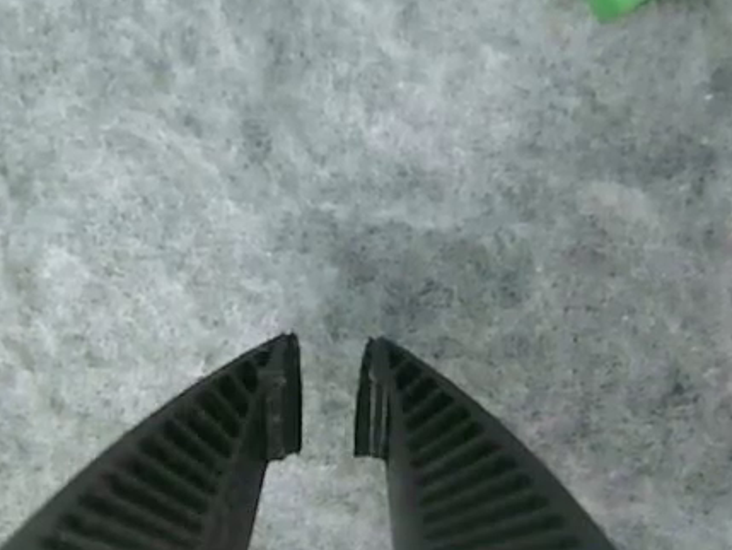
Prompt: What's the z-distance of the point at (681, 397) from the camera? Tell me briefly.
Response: Estimated at 5.7 inches.

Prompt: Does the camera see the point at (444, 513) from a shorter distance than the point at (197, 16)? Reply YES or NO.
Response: YES

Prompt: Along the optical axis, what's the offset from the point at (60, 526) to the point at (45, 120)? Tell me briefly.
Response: by 1.6 inches

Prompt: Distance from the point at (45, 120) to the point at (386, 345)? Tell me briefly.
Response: Roughly 2.7 inches.

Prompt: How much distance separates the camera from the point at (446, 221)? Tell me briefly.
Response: Depth: 5.3 inches.

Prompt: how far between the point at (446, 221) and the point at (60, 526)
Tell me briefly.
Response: roughly 3.1 inches

